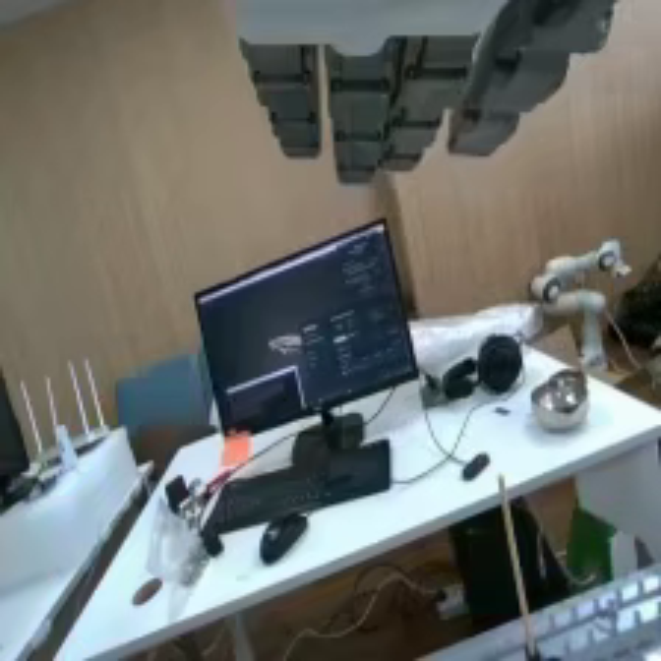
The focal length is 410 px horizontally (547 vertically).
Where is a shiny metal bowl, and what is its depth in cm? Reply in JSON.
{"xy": [562, 399], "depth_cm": 82.7}
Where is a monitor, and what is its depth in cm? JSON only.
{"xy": [308, 323], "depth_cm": 107.2}
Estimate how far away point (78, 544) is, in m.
1.022
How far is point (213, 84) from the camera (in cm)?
254.7
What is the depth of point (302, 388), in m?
1.078
